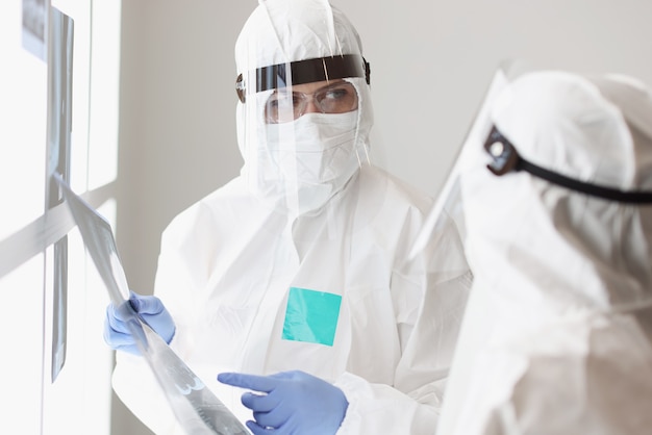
(1) Report the point-to-point distance between the black headband of face shield at (306, 73) and the teal patch on suit at (311, 316).
Solution: Around 0.36 meters.
(2) Report the point-to-point distance between the blue latex glove at (145, 313) and the clear face shield at (304, 128).
Solution: Around 0.36 meters.
(3) Report the point-to-point distance between the surface at (311, 313) and the white face mask at (307, 158).
Solution: Around 0.23 meters.
(4) Report the point-to-point distance between the surface at (362, 242) and the surface at (561, 252).
Solution: Around 0.59 meters.
(5) Could you estimate how far the black headband of face shield at (306, 73) is from the camera?
Solution: Around 1.55 meters.
(6) Looking at this photo, what's the depth of the clear face shield at (304, 128)?
Solution: Around 1.56 meters.
(7) Camera-to-teal patch on suit at (311, 316) range?
Solution: Around 1.52 meters.
(8) What depth does the camera see the white face mask at (307, 158) at?
Solution: Around 1.57 meters.
